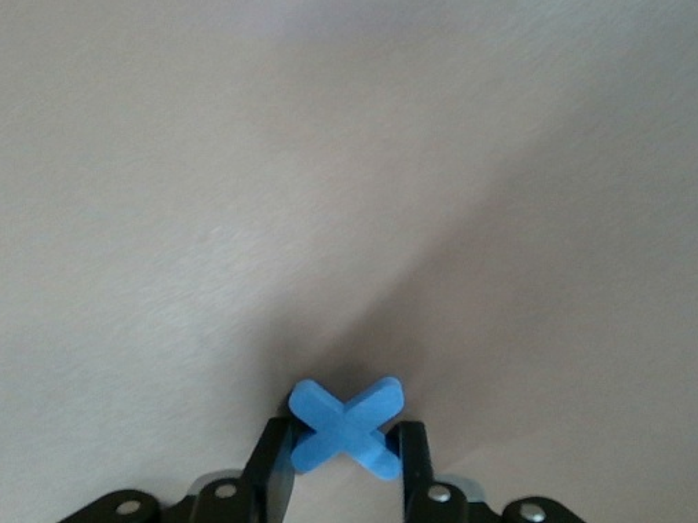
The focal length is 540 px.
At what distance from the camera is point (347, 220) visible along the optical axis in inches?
5.76

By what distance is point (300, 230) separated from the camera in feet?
0.486

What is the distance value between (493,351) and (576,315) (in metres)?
0.025

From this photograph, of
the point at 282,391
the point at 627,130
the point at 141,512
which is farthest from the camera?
the point at 282,391

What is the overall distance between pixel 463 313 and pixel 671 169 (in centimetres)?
6.6

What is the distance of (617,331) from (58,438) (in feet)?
0.557

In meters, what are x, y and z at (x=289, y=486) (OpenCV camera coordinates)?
(-0.018, 0.068, 0.161)

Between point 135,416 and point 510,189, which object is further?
point 135,416

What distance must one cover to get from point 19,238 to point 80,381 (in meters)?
0.045

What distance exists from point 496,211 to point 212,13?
9.1 cm

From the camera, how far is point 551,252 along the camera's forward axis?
0.142m

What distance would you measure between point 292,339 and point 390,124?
66mm

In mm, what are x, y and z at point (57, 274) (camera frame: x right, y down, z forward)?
(-84, 4, 158)

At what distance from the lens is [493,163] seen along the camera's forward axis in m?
0.139

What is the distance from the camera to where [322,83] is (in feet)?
0.461

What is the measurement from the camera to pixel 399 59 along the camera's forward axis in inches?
5.41

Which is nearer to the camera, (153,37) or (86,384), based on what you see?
(153,37)

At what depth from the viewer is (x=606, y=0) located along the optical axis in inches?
5.09

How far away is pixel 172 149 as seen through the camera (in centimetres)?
14.8

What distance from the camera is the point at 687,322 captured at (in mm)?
142

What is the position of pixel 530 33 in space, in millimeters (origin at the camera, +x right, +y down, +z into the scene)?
(46, -58, 133)

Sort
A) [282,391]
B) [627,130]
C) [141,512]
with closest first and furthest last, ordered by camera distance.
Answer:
[141,512] < [627,130] < [282,391]

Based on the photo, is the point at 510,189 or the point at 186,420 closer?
the point at 510,189
